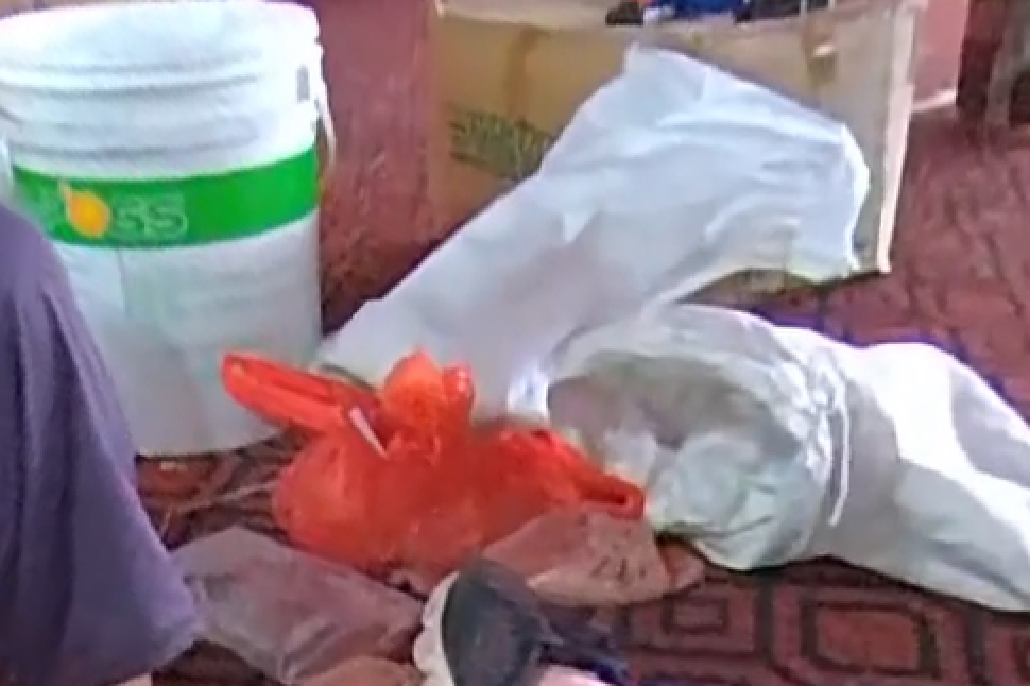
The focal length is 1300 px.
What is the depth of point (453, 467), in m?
0.961
